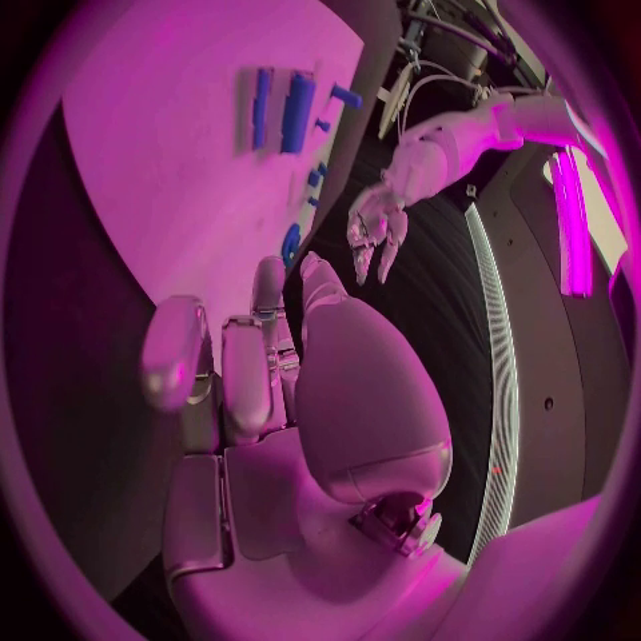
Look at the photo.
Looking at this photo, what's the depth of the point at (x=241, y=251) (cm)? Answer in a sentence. In camera coordinates, the point at (x=241, y=251) has a depth of 20 cm.
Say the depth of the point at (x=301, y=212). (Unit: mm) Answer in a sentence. Along the camera's viewing axis, the point at (x=301, y=212) is 346 mm out.
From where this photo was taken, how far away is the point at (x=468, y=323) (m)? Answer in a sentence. From the viewpoint of this photo, the point at (x=468, y=323) is 1.17 m away.
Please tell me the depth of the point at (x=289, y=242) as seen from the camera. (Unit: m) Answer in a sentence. The estimated depth of the point at (x=289, y=242) from the camera is 0.33 m.
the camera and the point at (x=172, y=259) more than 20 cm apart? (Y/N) N
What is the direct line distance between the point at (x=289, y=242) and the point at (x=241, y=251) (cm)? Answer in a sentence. The distance separating the point at (x=289, y=242) and the point at (x=241, y=251) is roughly 14 cm.
